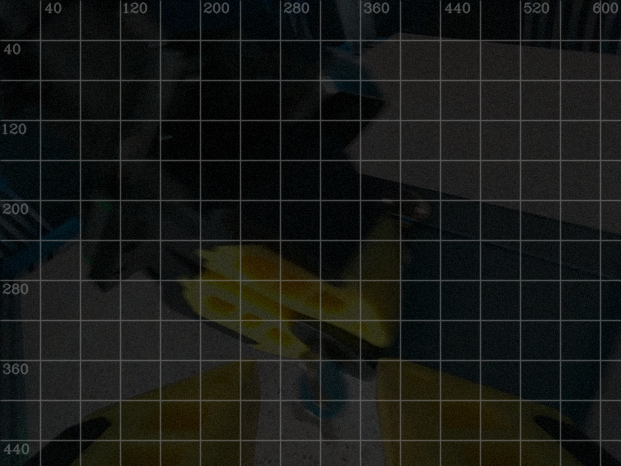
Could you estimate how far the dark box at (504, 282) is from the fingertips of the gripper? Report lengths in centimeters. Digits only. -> 8.2
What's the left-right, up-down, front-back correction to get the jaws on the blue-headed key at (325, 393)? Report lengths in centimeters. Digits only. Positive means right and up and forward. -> (+0.3, -2.5, +1.7)
